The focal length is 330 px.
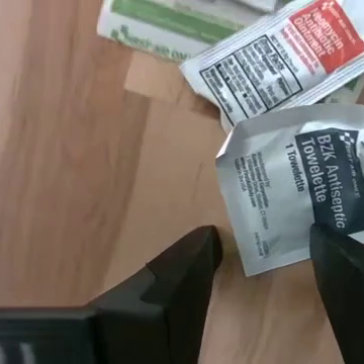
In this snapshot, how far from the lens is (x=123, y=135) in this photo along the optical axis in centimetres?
8.5

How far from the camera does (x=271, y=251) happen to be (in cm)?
8.4

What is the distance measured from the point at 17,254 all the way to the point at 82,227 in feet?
0.063

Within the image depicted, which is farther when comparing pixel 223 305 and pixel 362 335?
pixel 223 305

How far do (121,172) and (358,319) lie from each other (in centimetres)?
6.7

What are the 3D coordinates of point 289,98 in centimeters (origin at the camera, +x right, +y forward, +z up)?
(2.7, 7.8, 2.1)

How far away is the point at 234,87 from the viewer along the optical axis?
0.080m

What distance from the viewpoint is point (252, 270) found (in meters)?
0.085

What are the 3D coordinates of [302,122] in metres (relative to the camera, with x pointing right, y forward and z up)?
(0.030, 0.078, 0.015)

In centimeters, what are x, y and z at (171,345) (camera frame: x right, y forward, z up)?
(-0.2, 6.3, -3.1)

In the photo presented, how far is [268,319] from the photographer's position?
0.285 ft

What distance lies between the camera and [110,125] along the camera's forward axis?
3.36 inches

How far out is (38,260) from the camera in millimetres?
93

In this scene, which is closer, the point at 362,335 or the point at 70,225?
the point at 362,335

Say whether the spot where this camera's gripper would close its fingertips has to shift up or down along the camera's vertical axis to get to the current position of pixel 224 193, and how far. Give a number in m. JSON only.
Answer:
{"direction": "up", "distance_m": 0.017}

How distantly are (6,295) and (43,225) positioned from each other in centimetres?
2.2

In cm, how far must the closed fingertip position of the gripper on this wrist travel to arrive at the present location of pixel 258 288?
2.3

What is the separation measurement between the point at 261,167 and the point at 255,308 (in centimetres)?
3.9

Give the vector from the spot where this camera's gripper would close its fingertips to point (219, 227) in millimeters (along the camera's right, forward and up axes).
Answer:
(-18, -21, 8)

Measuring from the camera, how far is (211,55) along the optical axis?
0.080 metres

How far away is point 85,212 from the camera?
89mm

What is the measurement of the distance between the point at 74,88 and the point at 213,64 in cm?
3.5

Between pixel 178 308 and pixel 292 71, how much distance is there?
0.198 feet
